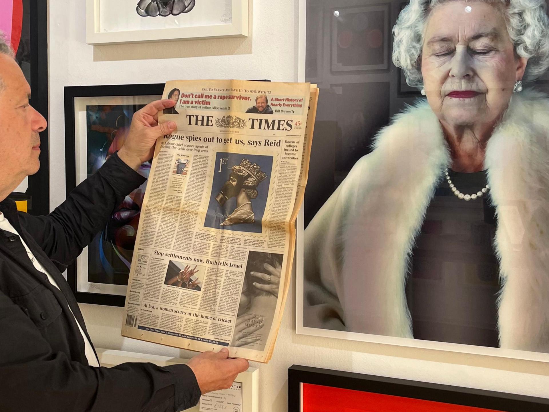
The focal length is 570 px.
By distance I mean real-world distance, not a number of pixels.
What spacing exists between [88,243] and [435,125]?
725 millimetres

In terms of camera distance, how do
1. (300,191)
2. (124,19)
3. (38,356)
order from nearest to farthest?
(38,356)
(300,191)
(124,19)

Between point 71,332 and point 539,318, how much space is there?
779 millimetres

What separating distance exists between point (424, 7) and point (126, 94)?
62cm

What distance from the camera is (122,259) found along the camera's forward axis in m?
1.25

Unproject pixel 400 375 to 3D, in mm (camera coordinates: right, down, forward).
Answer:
(235, 318, 1087)

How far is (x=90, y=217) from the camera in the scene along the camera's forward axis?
44.9 inches

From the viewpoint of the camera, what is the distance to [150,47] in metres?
1.21

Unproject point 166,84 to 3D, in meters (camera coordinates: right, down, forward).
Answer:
(-0.21, -0.23, 1.08)

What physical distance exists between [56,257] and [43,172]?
0.86 ft

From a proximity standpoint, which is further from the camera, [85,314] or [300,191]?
[85,314]

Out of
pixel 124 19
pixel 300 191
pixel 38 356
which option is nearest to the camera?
pixel 38 356

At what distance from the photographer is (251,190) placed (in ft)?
3.31

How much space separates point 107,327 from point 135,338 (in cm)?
27

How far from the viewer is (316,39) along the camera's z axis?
1083mm

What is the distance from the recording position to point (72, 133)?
1254 millimetres

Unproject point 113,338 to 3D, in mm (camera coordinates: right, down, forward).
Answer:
(-368, 301, 1283)

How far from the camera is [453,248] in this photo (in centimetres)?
104

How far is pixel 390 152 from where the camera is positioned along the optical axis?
41.8 inches

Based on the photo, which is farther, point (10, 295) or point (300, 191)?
point (300, 191)

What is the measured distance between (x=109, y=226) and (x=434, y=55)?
0.76 meters

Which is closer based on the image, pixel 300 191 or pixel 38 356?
pixel 38 356

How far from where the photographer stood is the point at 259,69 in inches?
44.9
